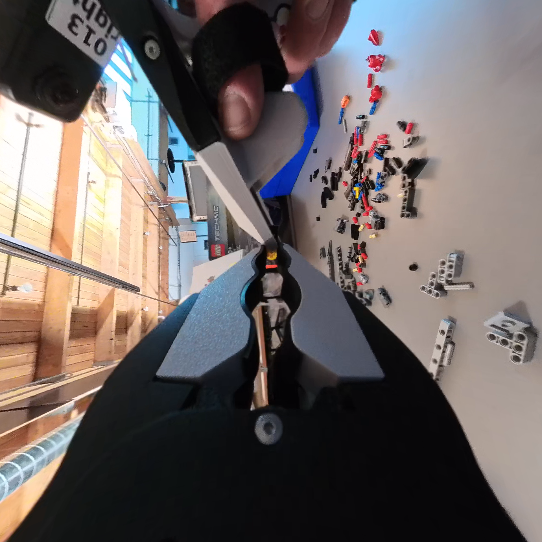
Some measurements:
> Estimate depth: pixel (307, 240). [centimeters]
58.5 centimeters
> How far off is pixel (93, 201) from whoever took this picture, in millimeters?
4338 millimeters
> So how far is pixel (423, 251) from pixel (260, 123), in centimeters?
21.1 centimeters
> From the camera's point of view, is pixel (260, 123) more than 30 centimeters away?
no
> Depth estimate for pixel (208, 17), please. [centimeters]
9.8 centimeters
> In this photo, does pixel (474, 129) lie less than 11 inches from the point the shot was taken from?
yes
